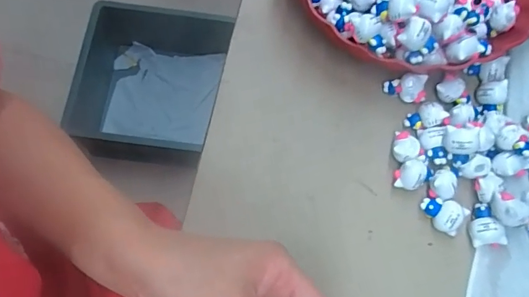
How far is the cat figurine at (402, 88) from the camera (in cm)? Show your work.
Opposite edges: (382, 88), (425, 88)
Real span ~ 3.8 cm
Apparent span = 425 - 382 = 43 px
Focal length ~ 420 px
Distance from the camera = focal length * real span / apparent span = 420 * 3.8 / 43 = 37.1 cm
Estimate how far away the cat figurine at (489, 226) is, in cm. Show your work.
Opposite edges: (480, 203), (480, 248)
Real span ~ 3.6 cm
Apparent span = 248 - 203 = 45 px
Distance from the camera = focal length * real span / apparent span = 420 * 3.6 / 45 = 33.6 cm
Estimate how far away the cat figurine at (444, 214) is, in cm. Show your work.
Opposite edges: (422, 200), (462, 226)
Real span ~ 3.9 cm
Apparent span = sqrt((462 - 422)**2 + (226 - 200)**2) = 48 px
Distance from the camera = focal length * real span / apparent span = 420 * 3.9 / 48 = 34.1 cm
